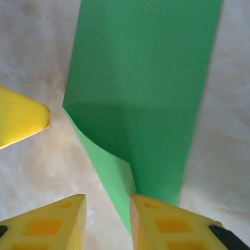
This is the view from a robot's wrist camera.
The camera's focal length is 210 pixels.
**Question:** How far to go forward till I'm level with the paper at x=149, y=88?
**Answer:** 5.9cm.

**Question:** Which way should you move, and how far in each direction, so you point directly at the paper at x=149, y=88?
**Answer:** Right by 2.6cm, up by 3.8cm.

